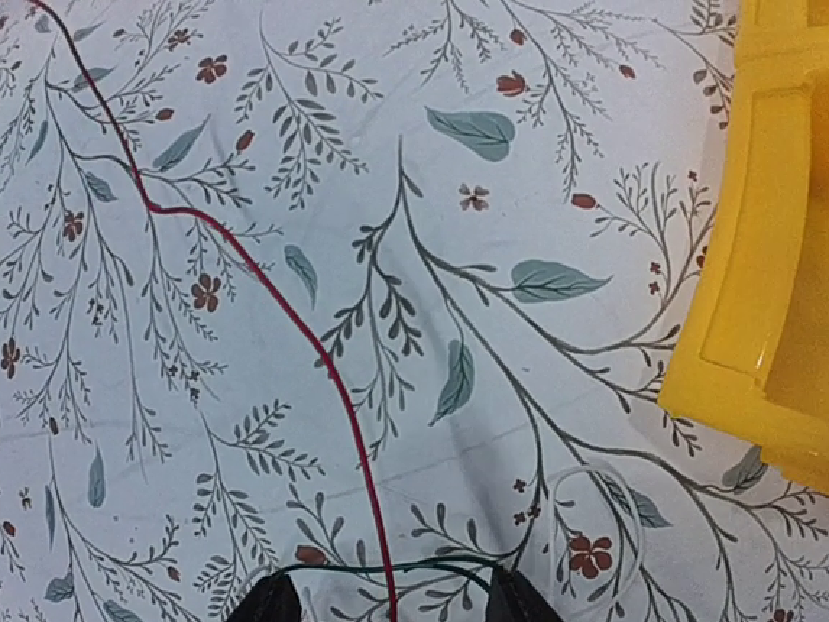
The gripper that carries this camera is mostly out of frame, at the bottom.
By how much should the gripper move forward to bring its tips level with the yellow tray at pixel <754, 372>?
0.02 m
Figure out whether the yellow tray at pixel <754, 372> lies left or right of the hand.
Right
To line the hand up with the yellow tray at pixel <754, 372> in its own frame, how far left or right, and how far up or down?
Right: 0.09 m, up: 0.04 m
